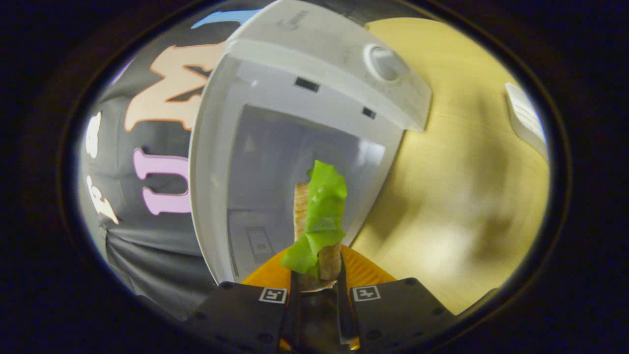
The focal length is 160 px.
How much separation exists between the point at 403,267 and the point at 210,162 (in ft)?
0.975

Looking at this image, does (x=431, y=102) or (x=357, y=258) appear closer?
(x=357, y=258)

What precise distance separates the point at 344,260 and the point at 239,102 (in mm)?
152

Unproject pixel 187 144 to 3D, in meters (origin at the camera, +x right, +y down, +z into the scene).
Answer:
(-0.383, -0.121, 0.344)

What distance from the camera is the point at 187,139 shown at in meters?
0.337

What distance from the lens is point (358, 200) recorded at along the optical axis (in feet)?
0.770

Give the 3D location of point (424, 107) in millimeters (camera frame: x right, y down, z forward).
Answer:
(146, -110, 151)

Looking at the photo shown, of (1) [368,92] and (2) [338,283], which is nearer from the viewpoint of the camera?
(2) [338,283]

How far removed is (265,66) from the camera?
0.084 metres

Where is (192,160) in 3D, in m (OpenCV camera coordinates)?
(-0.088, -0.017, 0.087)

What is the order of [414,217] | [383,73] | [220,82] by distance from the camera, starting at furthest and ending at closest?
[414,217]
[383,73]
[220,82]

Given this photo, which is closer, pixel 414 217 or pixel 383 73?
pixel 383 73

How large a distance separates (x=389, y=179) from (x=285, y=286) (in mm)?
228

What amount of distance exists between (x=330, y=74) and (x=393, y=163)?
0.189 metres

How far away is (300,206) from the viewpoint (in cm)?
13.5

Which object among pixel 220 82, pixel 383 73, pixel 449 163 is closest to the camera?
pixel 220 82

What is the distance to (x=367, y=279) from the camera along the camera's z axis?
76mm

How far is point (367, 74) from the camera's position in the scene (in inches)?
3.77

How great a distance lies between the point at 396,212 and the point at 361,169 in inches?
3.79

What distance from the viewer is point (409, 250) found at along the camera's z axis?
0.626ft

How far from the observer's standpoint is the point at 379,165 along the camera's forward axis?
0.208 metres

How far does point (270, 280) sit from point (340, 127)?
16.0 cm

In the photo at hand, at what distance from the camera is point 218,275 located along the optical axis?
0.140 metres
